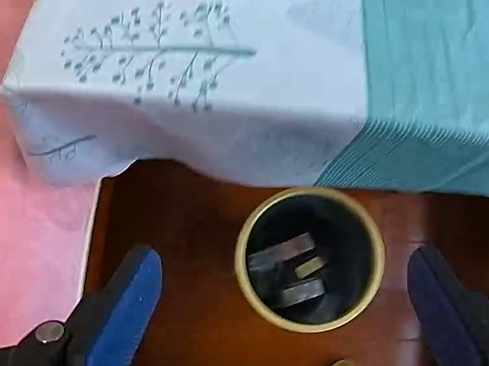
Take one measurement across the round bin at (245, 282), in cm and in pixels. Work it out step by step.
True span ≈ 24.6 cm
Opposite edges: (234, 264), (384, 256)
Span in pixels = √((384 - 234)² + (264 - 256)²) = 150 px
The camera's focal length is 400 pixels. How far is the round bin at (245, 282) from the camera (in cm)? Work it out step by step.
Distance = focal length · true span / span in pixels = 400 · 24.6 / 150 = 65.6 cm
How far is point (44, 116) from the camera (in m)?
0.25
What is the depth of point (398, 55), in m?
0.28
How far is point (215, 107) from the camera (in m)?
0.24
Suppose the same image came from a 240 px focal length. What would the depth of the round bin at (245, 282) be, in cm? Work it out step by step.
Distance = focal length · true span / span in pixels = 240 · 24.6 / 150 = 39.4 cm
